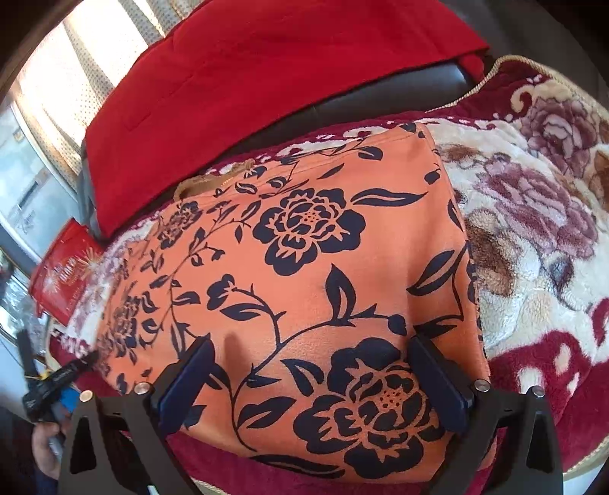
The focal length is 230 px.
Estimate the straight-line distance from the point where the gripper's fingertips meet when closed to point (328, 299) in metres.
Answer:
0.023

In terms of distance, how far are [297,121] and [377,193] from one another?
316mm

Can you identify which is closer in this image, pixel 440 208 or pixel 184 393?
pixel 184 393

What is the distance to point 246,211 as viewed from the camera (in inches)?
7.41

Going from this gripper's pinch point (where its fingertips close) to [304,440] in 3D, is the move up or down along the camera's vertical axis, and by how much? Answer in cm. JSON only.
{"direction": "down", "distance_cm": 4.6}

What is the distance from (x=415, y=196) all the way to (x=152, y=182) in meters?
0.633

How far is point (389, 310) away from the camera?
0.351ft

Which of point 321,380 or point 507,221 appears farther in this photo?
point 507,221

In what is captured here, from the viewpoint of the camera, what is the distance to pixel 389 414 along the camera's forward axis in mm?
86

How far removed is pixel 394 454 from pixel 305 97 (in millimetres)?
475

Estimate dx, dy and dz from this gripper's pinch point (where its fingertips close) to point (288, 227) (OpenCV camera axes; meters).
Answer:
(-0.015, -0.063, 0.030)

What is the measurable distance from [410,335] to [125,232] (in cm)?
71.9

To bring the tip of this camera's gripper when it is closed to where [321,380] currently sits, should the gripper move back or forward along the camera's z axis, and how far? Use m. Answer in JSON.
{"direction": "back", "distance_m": 0.027}

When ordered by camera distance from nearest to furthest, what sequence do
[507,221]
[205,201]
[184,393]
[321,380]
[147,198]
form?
[184,393] → [321,380] → [507,221] → [205,201] → [147,198]

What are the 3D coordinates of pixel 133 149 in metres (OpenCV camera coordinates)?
(-0.506, -0.334, 0.474)

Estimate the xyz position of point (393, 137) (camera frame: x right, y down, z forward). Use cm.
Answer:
(7.2, -10.9, 17.0)

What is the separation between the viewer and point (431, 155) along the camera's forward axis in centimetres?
14.2

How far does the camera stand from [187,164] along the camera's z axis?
0.460 meters

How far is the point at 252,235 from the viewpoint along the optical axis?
168mm

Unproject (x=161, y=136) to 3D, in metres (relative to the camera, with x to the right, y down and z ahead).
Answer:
(-0.375, -0.328, 0.444)

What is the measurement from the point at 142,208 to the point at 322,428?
27.64 inches

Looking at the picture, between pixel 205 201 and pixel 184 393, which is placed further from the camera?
pixel 205 201

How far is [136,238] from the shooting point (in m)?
0.419

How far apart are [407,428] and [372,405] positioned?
0.021 meters

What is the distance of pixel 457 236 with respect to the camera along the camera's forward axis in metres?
0.106

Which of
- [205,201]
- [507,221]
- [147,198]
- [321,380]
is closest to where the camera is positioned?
[321,380]

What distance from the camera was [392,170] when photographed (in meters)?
0.150
